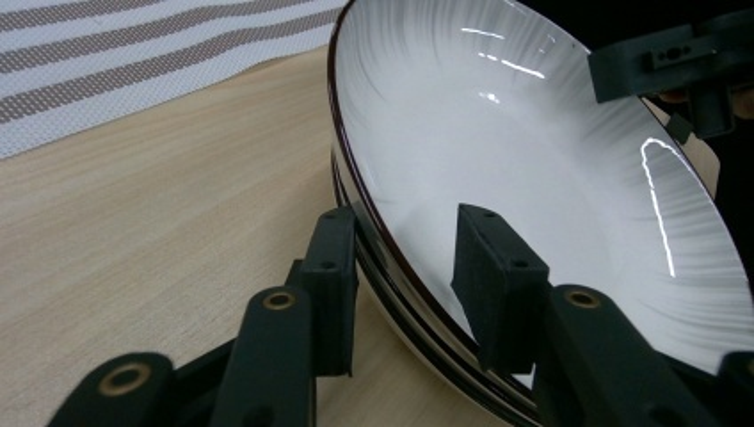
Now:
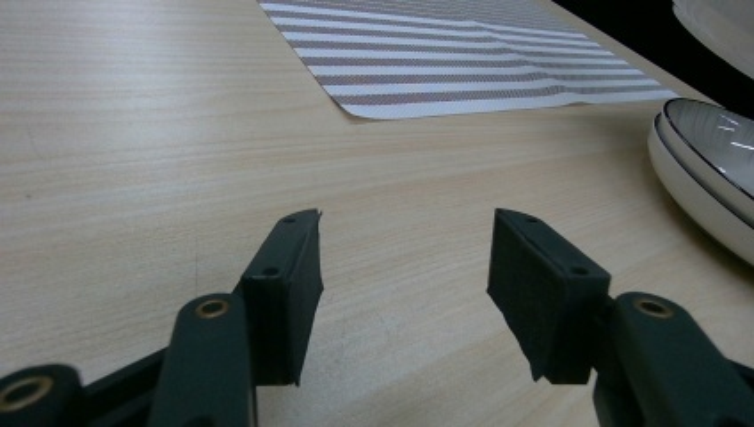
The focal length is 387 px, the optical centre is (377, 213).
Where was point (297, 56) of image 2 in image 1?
out of view
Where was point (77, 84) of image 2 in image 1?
out of view
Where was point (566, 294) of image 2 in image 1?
on the gripper
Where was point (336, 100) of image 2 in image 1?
out of view
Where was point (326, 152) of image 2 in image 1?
out of view
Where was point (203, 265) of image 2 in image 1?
out of view
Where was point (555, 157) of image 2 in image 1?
[161, 233]
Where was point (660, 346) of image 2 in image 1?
on the gripper
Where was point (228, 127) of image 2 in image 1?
out of view
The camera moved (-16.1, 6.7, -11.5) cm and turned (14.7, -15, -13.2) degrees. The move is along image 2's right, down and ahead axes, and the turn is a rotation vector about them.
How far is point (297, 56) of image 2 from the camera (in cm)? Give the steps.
In image 1: out of view, so can't triangulate
Estimated depth ~ 25.1 cm
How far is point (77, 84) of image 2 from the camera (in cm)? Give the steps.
In image 1: out of view, so can't triangulate
Estimated depth ~ 17.4 cm
